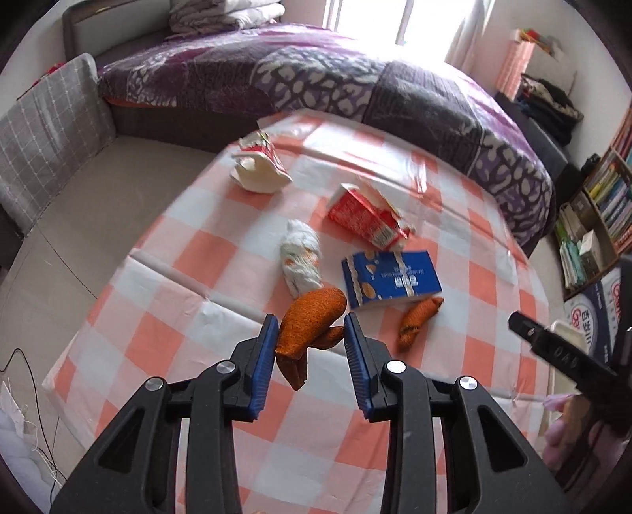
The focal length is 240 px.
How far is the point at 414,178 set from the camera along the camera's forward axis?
0.35 meters

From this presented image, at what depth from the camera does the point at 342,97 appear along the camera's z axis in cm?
43.6

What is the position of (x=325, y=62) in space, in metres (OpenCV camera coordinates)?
(0.035, -0.482, 0.442)

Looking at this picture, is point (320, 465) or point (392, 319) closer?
point (320, 465)

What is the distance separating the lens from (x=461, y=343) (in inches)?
9.12

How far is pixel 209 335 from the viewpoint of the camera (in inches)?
8.15

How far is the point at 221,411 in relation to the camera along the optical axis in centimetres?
5.4

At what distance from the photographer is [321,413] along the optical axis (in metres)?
0.18

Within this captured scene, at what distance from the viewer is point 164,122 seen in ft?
2.15

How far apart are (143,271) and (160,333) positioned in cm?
7.7

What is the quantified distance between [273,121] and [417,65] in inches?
25.70

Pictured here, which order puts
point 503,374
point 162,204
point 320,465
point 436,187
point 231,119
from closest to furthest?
point 320,465 < point 503,374 < point 436,187 < point 231,119 < point 162,204

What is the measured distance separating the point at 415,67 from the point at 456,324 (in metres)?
0.84

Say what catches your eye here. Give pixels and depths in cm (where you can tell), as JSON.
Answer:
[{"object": "torn red carton", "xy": [367, 216], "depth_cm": 25.4}, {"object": "blue biscuit box", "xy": [391, 279], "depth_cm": 24.2}, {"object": "grey cushion", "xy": [44, 131]}, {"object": "crumpled tissue", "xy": [302, 263], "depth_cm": 22.7}, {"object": "checked tablecloth", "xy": [454, 222], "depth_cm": 31.7}, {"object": "crushed red-and-white cup", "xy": [261, 168], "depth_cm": 27.6}]

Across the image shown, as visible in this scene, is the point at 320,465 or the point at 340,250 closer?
the point at 320,465

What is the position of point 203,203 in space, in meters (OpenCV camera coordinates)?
(-0.137, -0.075, 0.283)

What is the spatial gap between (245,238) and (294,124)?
0.27 meters

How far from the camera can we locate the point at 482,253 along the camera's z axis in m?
0.30
